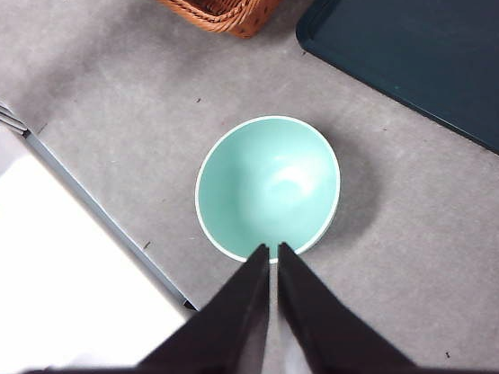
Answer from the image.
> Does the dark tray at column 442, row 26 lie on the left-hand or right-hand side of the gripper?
right
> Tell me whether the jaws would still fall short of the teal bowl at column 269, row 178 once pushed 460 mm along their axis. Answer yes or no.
no
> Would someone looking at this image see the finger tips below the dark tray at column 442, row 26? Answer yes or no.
yes
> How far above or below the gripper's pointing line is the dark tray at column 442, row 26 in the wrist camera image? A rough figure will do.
51 mm up
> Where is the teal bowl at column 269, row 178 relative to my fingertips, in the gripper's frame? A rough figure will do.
3 mm left; 78 mm down; 235 mm forward
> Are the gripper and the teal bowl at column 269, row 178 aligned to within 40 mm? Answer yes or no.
no
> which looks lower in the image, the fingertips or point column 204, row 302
point column 204, row 302
